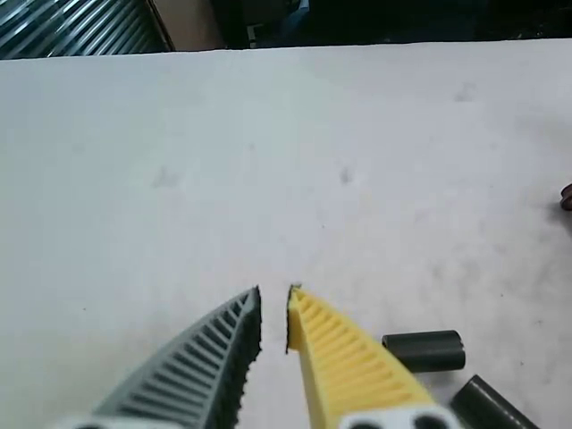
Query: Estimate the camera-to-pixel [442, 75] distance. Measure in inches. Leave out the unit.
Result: 13.5
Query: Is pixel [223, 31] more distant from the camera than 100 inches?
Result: Nope
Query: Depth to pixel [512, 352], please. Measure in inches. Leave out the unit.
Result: 7.3
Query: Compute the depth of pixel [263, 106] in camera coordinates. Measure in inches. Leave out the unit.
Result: 13.2
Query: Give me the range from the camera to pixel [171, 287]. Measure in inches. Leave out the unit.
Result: 8.7
